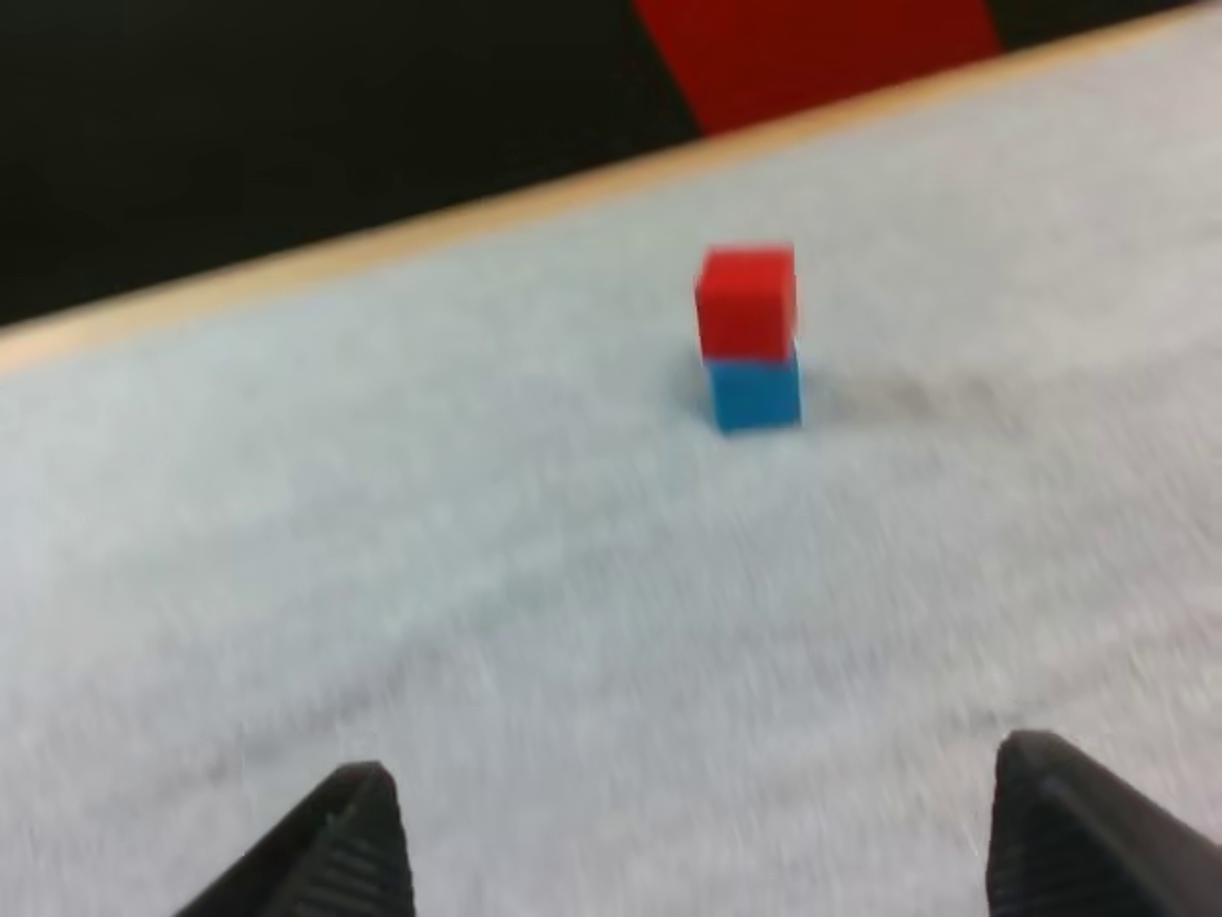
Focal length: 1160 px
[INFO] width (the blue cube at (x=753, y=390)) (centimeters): 4.0
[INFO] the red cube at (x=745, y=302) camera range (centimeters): 49.9
